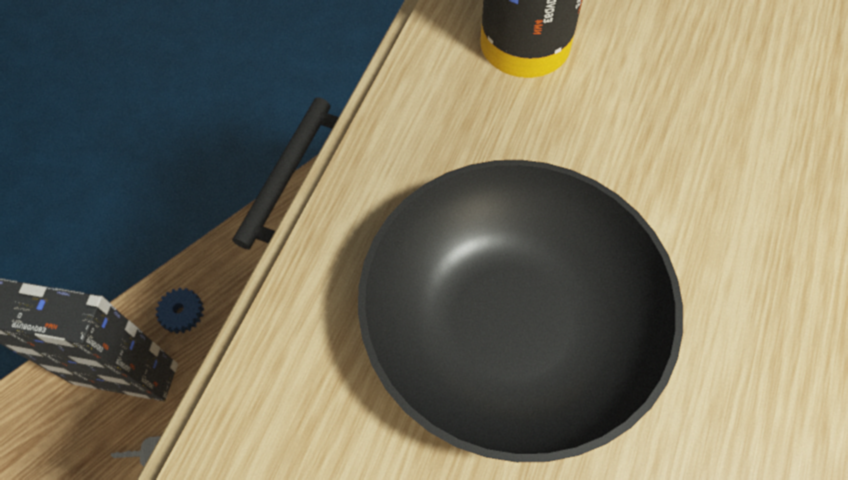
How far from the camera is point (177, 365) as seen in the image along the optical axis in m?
0.68

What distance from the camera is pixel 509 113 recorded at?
36.2 cm

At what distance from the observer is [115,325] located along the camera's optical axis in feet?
1.82

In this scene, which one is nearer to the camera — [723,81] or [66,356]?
[723,81]

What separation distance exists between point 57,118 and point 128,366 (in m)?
1.30

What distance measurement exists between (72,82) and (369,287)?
169.1 cm

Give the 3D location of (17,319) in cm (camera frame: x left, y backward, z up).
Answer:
(29.8, -52.0, -5.8)

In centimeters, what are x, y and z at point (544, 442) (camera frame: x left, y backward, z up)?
(-4.5, -26.8, -7.6)

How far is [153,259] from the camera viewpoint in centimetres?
149.4

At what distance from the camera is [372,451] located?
0.29 m

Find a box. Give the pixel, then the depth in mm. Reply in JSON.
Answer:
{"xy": [82, 340], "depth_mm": 512}

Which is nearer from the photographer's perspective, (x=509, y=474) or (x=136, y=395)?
(x=509, y=474)

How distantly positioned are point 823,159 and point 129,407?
0.60 m

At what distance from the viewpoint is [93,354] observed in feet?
1.77

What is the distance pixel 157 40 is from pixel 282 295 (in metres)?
1.65

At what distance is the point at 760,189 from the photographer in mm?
339

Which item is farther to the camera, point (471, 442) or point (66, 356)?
point (66, 356)

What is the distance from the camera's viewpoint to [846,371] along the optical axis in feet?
0.98
